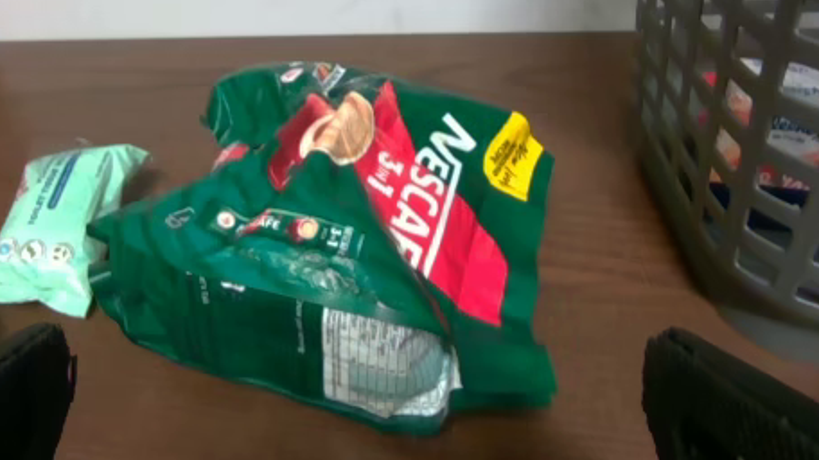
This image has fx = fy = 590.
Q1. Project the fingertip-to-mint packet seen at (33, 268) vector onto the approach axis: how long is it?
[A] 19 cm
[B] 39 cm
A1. [A]

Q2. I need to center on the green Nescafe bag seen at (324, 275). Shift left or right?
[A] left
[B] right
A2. [A]

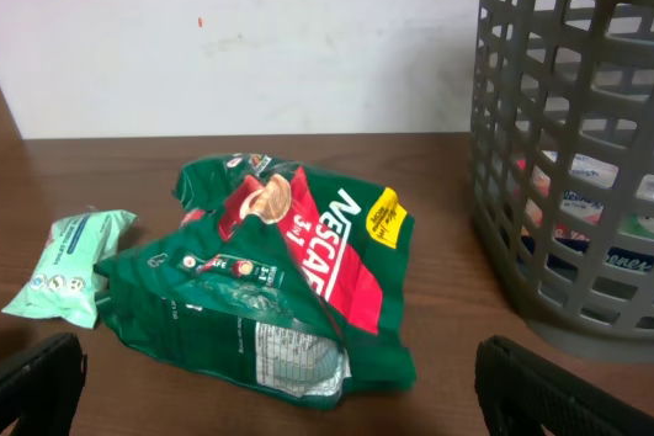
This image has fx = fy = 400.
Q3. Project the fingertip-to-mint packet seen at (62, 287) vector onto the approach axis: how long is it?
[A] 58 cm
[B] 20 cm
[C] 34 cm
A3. [B]

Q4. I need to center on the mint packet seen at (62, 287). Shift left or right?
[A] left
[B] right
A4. [A]

